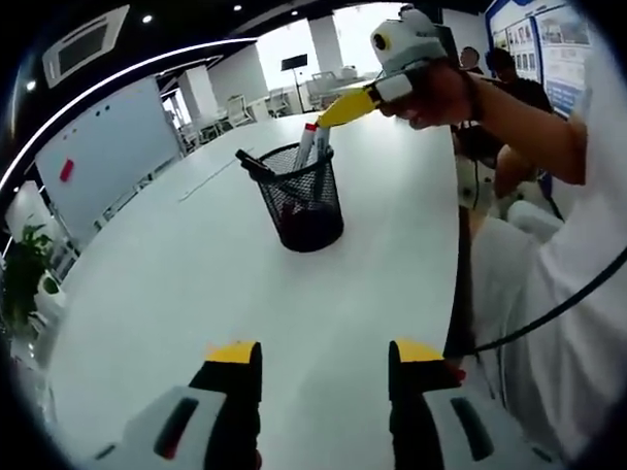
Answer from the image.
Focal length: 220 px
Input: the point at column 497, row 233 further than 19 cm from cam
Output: Yes
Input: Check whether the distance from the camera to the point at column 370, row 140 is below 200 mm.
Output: No
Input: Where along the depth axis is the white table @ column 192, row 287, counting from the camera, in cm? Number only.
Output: 24.4
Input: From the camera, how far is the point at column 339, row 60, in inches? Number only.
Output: 142.2
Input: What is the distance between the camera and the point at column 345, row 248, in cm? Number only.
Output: 23.5
